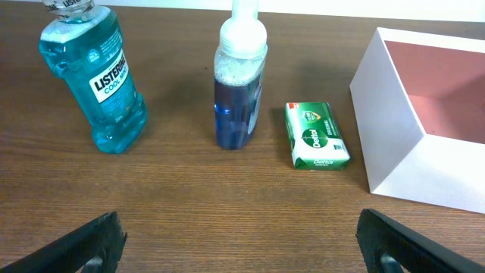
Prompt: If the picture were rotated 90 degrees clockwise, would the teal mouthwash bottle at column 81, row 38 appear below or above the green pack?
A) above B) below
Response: A

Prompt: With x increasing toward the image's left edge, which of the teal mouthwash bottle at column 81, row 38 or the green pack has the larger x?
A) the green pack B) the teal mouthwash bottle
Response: B

